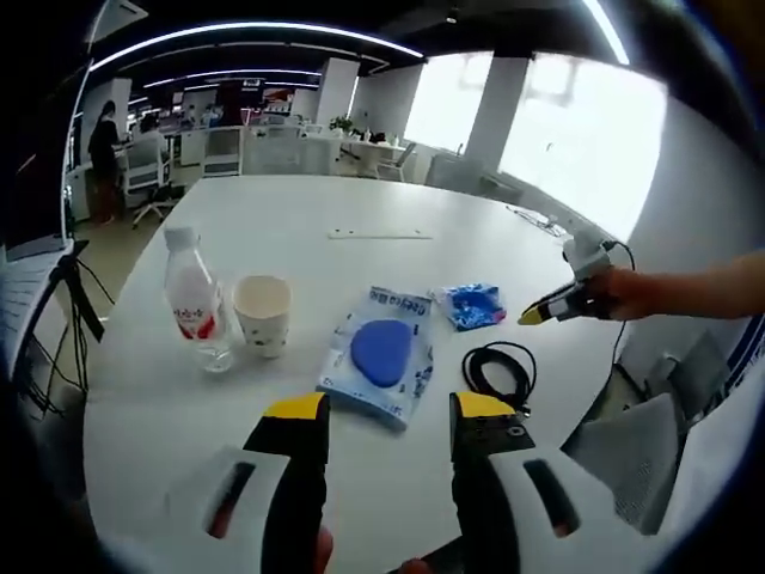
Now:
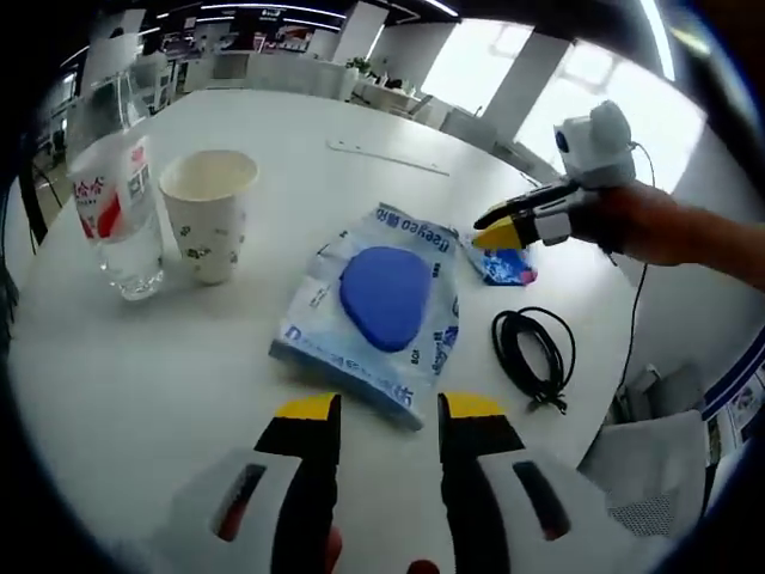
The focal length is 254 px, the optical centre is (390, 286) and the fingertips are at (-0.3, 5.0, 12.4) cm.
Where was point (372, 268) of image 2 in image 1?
[371, 335]
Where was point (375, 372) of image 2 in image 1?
[377, 399]
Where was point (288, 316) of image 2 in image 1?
[322, 373]
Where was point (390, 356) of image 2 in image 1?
[385, 390]
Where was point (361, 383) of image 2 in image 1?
[368, 405]
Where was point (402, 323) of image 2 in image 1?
[392, 369]
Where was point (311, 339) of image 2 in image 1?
[337, 383]
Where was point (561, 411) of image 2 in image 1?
[524, 415]
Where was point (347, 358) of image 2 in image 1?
[359, 392]
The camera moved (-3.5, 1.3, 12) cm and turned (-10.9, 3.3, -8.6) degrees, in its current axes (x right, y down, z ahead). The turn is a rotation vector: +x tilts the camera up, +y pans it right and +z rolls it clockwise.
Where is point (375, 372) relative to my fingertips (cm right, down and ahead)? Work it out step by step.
Match in image 1: (377, 399)
Lens distortion: too large to triangulate
Depth by eye ~ 16.0 cm
Right of the camera ~ -0.9 cm
Down from the camera ~ 5.6 cm
Offset = (right, down, depth) - fingertips = (-0.9, 5.6, 16.0) - (-0.3, 5.0, 12.4) = (-0.6, 0.6, 3.6) cm
Between the fingers? no
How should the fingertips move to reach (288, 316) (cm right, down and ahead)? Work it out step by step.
Match in image 1: (322, 373)
Lens distortion: too large to triangulate
Depth by eye ~ 15.0 cm
Right of the camera ~ -6.4 cm
Down from the camera ~ 1.8 cm
Offset = (right, down, depth) - fingertips = (-6.4, 1.8, 15.0) - (-0.3, 5.0, 12.4) = (-6.1, -3.2, 2.6) cm
Between the fingers? no
